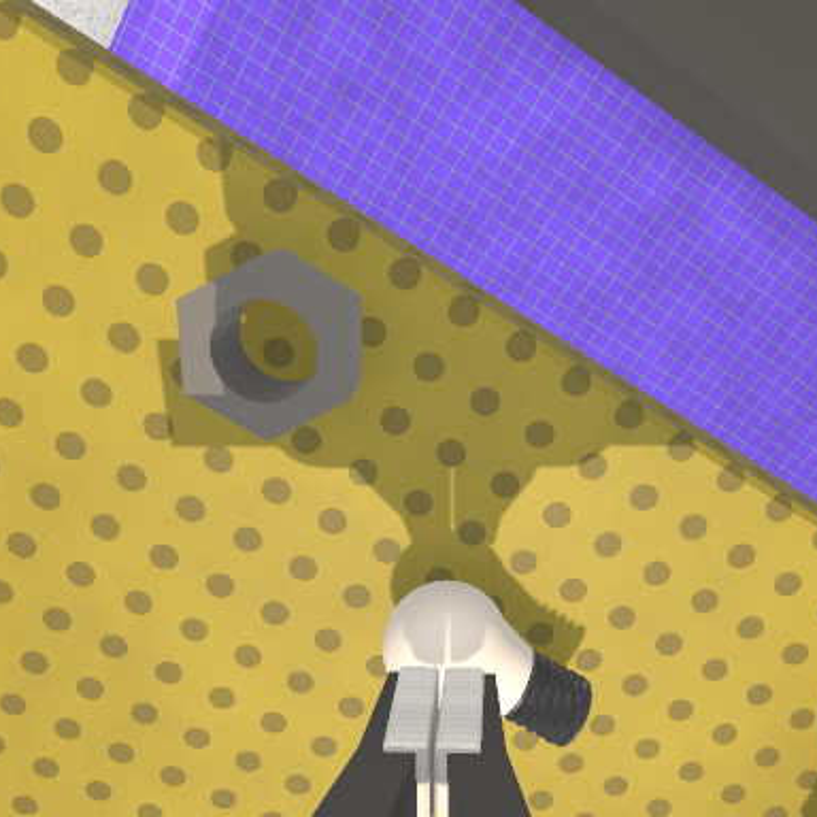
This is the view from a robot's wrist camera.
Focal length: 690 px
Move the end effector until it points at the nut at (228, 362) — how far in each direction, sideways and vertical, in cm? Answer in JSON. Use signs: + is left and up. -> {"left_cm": 4.5, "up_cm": 5.7}
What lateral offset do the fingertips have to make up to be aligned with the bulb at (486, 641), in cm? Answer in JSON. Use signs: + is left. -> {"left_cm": -0.7}
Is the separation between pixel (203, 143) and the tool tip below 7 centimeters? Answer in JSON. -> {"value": false}
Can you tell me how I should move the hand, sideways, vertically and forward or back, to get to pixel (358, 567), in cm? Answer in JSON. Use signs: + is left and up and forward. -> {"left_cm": 2.4, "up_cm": 0.3, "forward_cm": 4.4}
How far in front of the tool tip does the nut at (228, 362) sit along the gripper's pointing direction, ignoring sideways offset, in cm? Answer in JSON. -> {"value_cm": 3.4}
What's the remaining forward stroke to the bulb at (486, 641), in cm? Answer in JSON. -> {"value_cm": 2.2}
